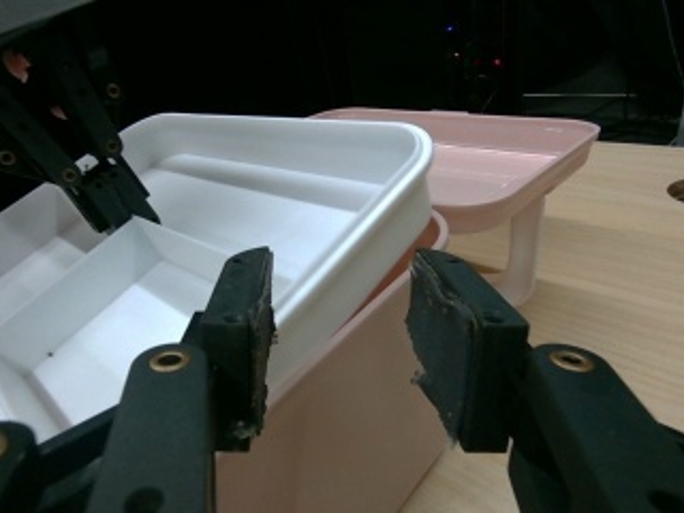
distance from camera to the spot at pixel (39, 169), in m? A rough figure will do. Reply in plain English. The spot at pixel (39, 169) lies at roughly 0.17 meters from the camera.
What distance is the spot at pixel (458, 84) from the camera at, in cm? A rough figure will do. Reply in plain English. The z-distance from the camera to the spot at pixel (458, 84) is 176 centimeters.
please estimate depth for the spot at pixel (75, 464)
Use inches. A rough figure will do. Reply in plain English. From the viewpoint of this photo, the spot at pixel (75, 464) is 2 inches away.
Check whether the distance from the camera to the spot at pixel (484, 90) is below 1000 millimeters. No.
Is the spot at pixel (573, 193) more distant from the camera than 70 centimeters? No.
